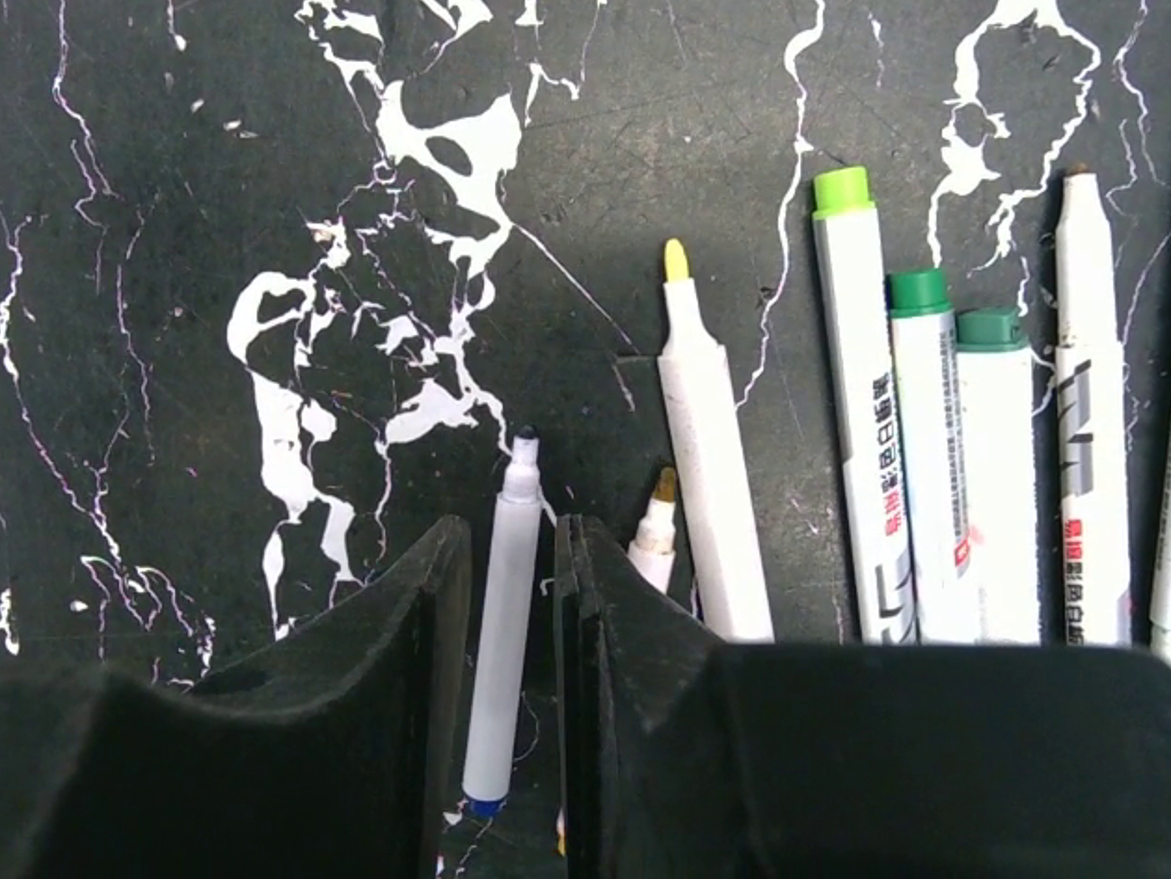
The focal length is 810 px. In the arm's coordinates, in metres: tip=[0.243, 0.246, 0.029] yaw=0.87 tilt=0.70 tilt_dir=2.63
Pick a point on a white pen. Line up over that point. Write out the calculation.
White pen: at (1090, 356)
Spot straight below the gripper: (521, 516)
Offset right in the image: about 0.101 m
Offset up in the image: about 0.034 m
Image right, in the arm's axes = (cos(yaw), sin(yaw)) = (cos(0.87), sin(0.87)) = (0.645, 0.764)
Image up, in the arm's axes = (-sin(yaw), cos(yaw)) = (-0.764, 0.645)
Move = offset right * image right + offset up * image up = 0.101 * (0.645, 0.764) + 0.034 * (-0.764, 0.645) = (0.039, 0.099) m
Target = tip + move = (0.243, 0.246) + (0.039, 0.099) = (0.282, 0.345) m
Distance to move = sqrt(0.039^2 + 0.099^2) = 0.106 m
Lined up already (within 0.02 m)? 0.106 >= 0.02, so no
